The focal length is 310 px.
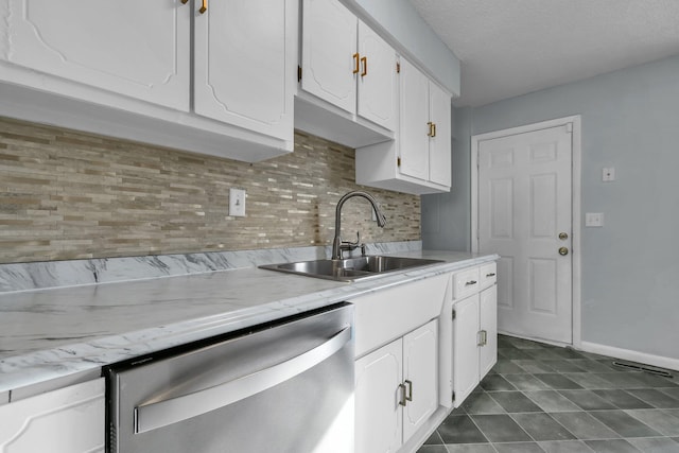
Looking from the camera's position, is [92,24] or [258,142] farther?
[258,142]

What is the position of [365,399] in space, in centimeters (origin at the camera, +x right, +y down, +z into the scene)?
(9, 62, 112)

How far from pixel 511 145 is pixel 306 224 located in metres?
2.39

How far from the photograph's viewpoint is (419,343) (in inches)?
56.7

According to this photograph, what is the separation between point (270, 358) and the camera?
2.40 ft

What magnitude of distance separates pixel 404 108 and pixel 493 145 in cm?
169

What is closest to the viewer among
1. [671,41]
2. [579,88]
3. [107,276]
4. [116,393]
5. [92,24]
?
[116,393]

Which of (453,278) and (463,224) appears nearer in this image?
(453,278)

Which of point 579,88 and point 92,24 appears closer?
point 92,24

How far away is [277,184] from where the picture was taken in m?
1.57

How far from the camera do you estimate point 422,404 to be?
147cm

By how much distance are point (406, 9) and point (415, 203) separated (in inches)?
57.3

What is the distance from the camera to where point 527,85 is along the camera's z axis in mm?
2803

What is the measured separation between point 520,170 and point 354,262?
2.15m

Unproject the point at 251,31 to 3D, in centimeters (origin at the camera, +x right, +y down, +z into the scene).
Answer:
(-30, -67, 107)

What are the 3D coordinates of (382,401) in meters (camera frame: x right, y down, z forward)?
(0.17, 0.67, 1.20)

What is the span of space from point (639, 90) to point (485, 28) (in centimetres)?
149

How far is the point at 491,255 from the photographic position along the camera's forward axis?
2182mm

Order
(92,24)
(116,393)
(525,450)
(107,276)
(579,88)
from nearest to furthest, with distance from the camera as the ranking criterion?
(116,393) → (92,24) → (107,276) → (525,450) → (579,88)

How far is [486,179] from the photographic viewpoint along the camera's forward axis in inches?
125

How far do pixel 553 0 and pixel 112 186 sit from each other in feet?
8.03

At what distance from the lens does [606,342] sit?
2574 millimetres

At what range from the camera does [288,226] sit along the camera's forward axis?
1.62 m
